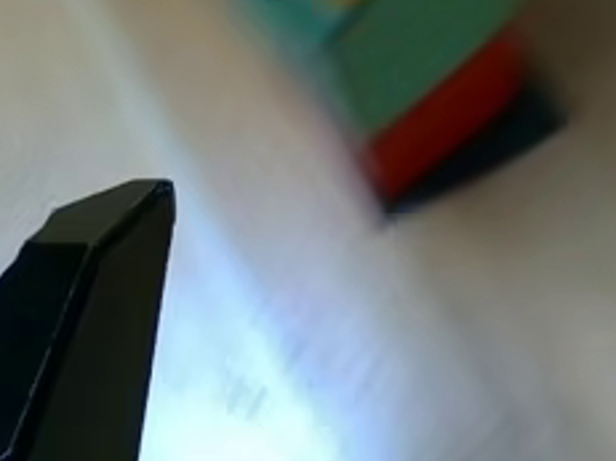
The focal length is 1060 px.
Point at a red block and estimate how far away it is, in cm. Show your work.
Pixel: (478, 91)
Edge pixels: (371, 180), (522, 54)
Apparent size = √((522 - 371)² + (180 - 54)²) = 197 px
True size ≈ 4.3 cm
Depth = focal length · true size / apparent size = 1060 · 4.3 / 197 = 23.1 cm
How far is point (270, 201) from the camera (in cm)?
24.3
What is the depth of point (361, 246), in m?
0.24
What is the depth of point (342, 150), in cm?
24.7
